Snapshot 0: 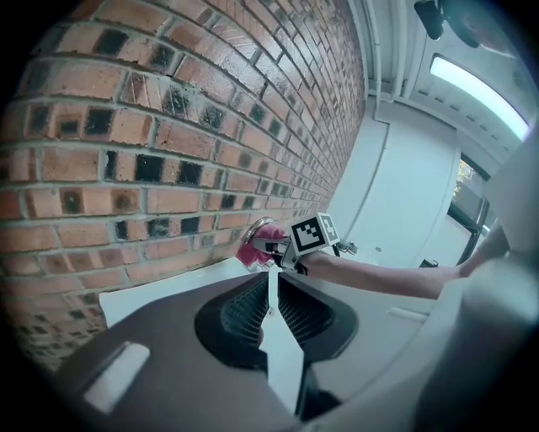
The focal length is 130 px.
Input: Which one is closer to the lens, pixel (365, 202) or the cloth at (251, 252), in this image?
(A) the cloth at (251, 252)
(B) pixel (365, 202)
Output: A
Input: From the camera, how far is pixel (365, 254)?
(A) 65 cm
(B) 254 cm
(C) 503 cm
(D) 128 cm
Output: D
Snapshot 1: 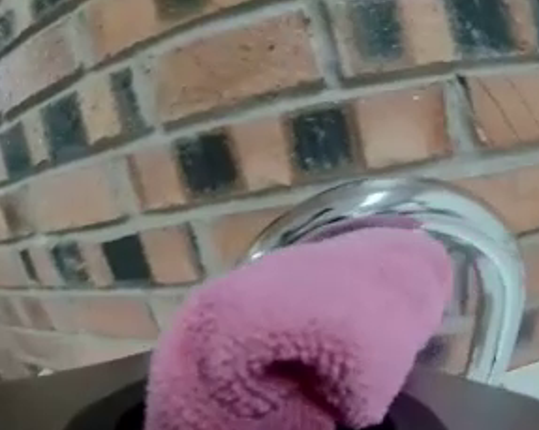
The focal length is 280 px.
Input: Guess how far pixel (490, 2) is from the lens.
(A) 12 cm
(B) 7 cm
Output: A
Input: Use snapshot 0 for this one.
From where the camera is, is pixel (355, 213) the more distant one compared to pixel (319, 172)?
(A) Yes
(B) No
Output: A
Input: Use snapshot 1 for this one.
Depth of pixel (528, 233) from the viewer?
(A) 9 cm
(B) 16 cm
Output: B
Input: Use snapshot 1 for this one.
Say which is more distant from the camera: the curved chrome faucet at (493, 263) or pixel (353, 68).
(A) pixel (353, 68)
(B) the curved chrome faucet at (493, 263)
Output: A
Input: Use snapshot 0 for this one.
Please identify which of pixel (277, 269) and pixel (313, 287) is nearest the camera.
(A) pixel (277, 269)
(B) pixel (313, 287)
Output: B
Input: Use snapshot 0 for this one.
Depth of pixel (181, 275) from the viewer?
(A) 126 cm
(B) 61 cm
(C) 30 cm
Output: C
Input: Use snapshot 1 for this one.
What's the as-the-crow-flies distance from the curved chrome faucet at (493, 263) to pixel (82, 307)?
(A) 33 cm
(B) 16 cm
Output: A
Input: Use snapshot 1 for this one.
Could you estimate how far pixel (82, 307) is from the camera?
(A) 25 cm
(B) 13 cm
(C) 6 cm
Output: A
